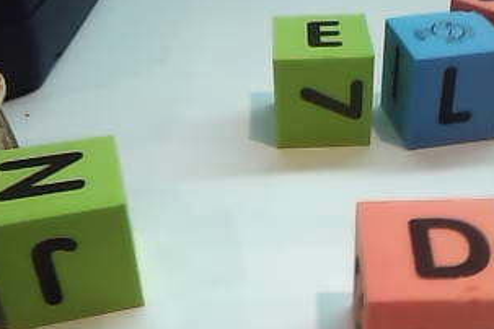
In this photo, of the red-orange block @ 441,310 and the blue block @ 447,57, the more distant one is the blue block.
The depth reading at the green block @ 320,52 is 0.356 metres.
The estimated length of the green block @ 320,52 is 0.068 metres.
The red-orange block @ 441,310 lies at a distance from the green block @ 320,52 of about 0.176 metres.
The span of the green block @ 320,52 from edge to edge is 0.048 metres.
